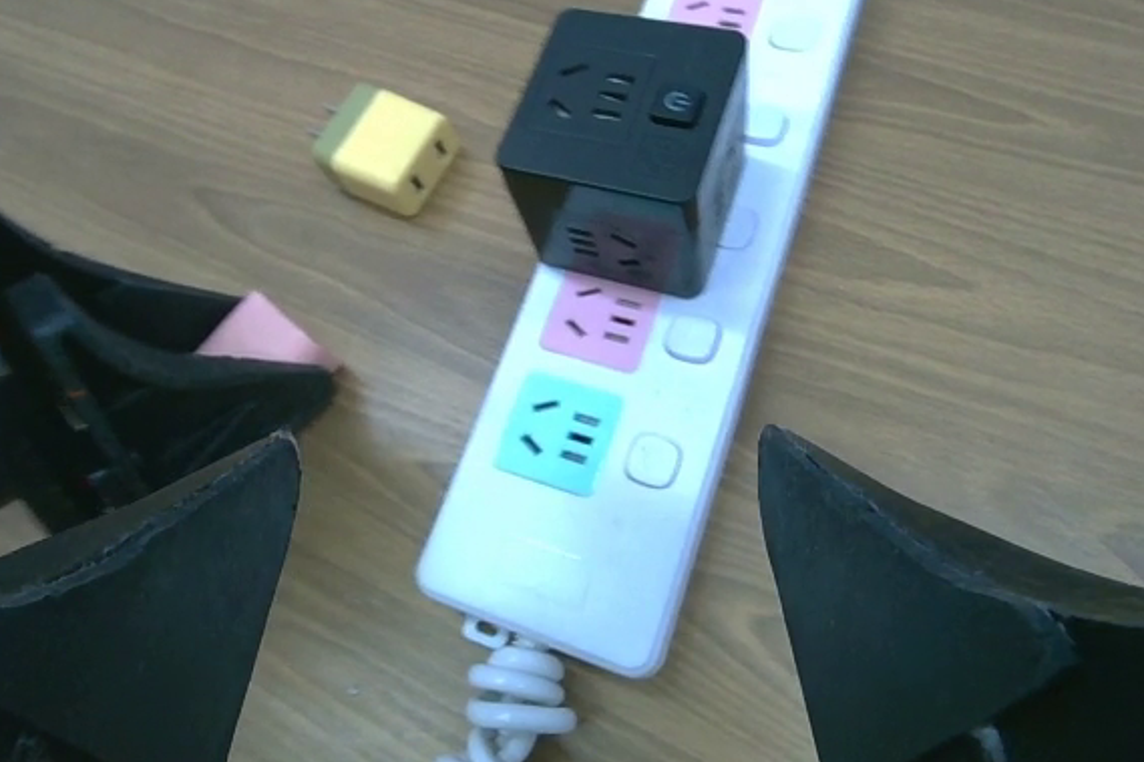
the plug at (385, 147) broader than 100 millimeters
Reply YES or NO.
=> NO
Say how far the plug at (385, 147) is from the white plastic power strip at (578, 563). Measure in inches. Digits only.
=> 7.0
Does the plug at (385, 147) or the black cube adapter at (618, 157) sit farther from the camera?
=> plug
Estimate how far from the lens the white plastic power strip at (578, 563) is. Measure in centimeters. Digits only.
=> 23.4
